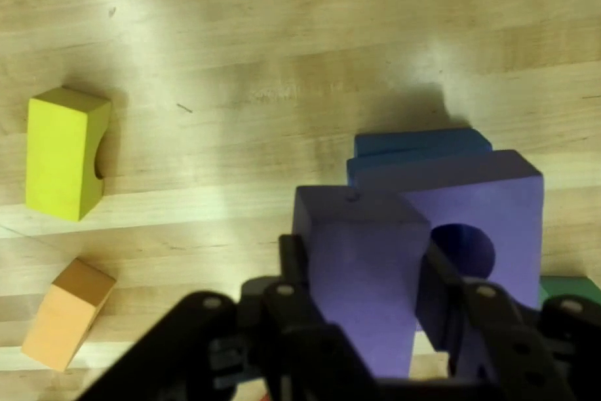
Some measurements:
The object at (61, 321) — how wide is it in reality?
4.0 cm

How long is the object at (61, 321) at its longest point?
Estimated 8.5 cm.

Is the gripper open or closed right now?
It is partly open, with its fingers on either side of a purple piece.

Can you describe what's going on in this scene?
A black gripper reaches in from the bottom of the view, with a purple block between its fingers, above a light wooden surface. Another purple block with a round hole and something blue sit just behind it. A yellow block with a curved notch and an orange block lie off to the left, and a bit of green shows at the right edge.

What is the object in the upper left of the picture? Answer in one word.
Block

